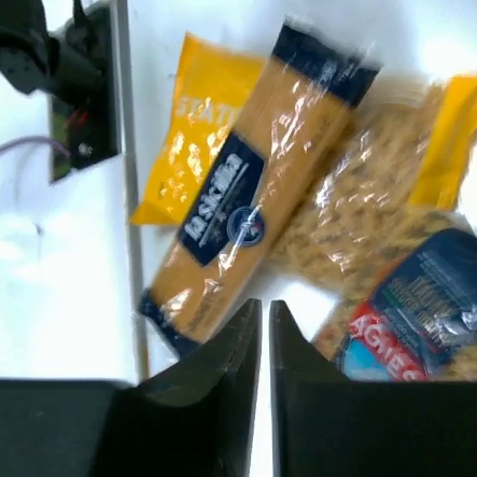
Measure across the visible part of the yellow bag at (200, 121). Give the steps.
Actual size ≈ 16.3 cm
Edges: (167, 224), (224, 49)
Apparent size = √((224 − 167)² + (224 − 49)²) = 184 px
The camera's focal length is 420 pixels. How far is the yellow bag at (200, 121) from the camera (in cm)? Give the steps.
Distance from the camera = focal length × actual size ÷ apparent size = 420 × 16.3 ÷ 184 = 37.2 cm
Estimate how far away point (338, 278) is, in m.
0.30
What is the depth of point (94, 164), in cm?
48.4
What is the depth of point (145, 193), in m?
0.39
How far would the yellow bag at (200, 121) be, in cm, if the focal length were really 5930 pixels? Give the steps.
Distance from the camera = focal length × actual size ÷ apparent size = 5930 × 16.3 ÷ 184 = 525.3 cm
